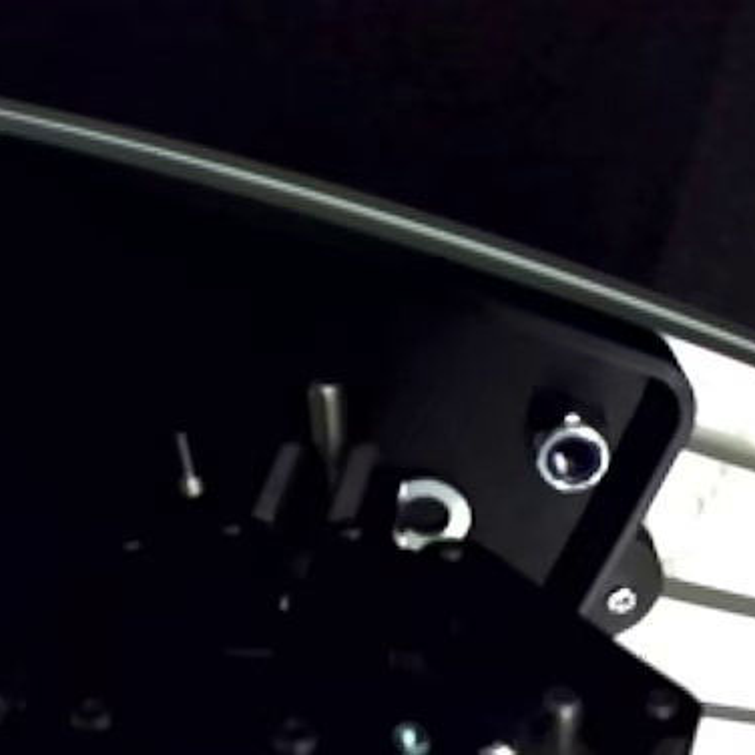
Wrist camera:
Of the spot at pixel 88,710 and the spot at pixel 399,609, the spot at pixel 399,609 is lower.
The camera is 172 millimetres above the tabletop.
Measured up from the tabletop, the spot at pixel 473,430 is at 0 millimetres.
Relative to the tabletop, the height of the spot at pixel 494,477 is 0 millimetres.
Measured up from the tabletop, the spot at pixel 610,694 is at 104 millimetres.
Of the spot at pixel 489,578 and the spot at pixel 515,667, the spot at pixel 515,667 is higher.
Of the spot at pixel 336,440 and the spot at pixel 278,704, the spot at pixel 336,440 is lower.
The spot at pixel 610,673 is 99 millimetres above the tabletop.
